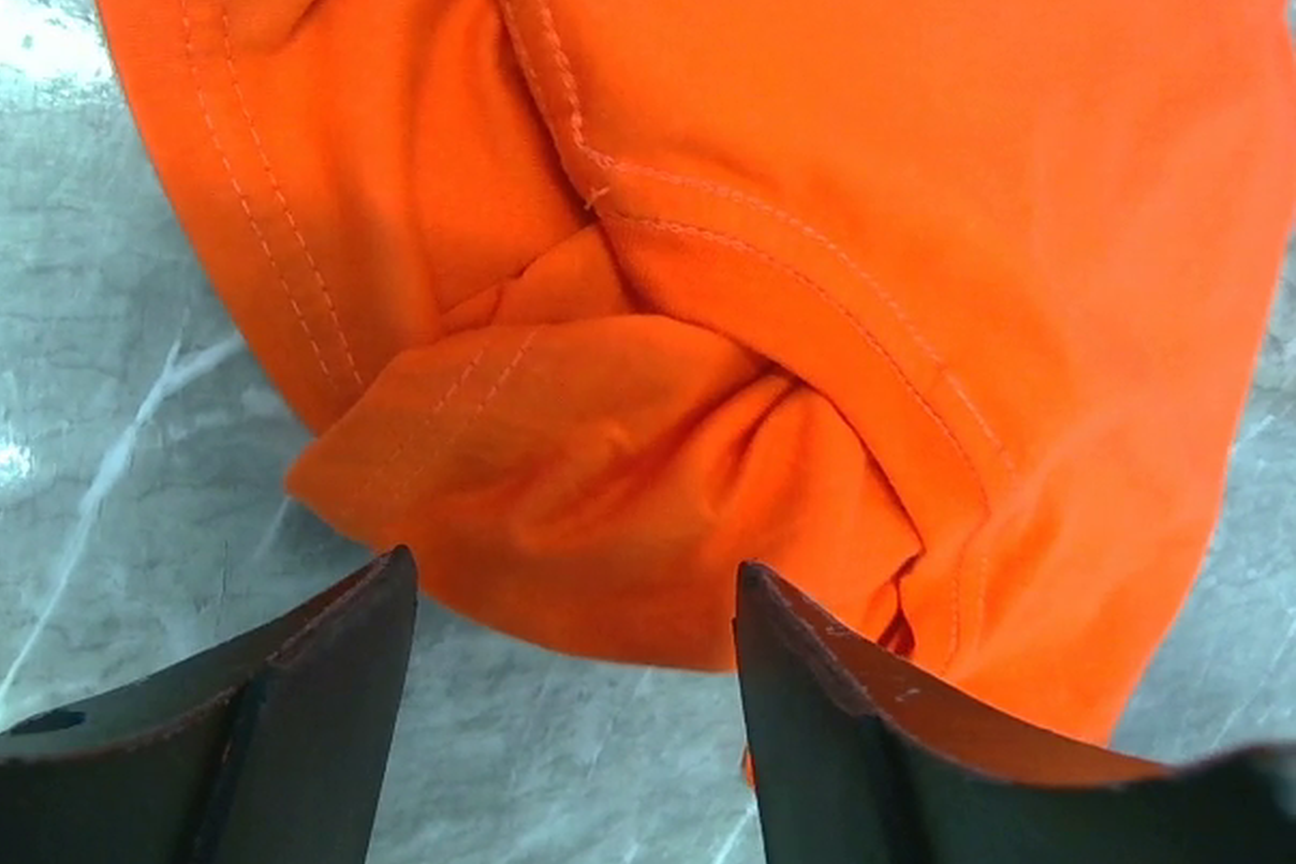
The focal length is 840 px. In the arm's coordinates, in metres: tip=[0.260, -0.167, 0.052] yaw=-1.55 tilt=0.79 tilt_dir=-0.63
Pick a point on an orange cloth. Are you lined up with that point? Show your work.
Orange cloth: pixel (649, 273)
Going straight down, the gripper lands at: (542, 555)
Gap right in the image ≈ 0.025 m
Gap up in the image ≈ 0.051 m
Image right, in the arm's axes = (cos(yaw), sin(yaw)) = (cos(-1.55), sin(-1.55)) = (0.021, -1.000)
Image up, in the arm's axes = (-sin(yaw), cos(yaw)) = (1.000, 0.021)
Move = gap right × image right + gap up × image up = 0.025 × (0.021, -1.000) + 0.051 × (1.000, 0.021) = (0.052, -0.024) m
Target = tip + move = (0.260, -0.167) + (0.052, -0.024) = (0.312, -0.191) m
Distance to move = √(0.052² + (-0.024)²) = 0.057 m
Lined up (within 0.02 m)? 0.057 ≥ 0.02, so no
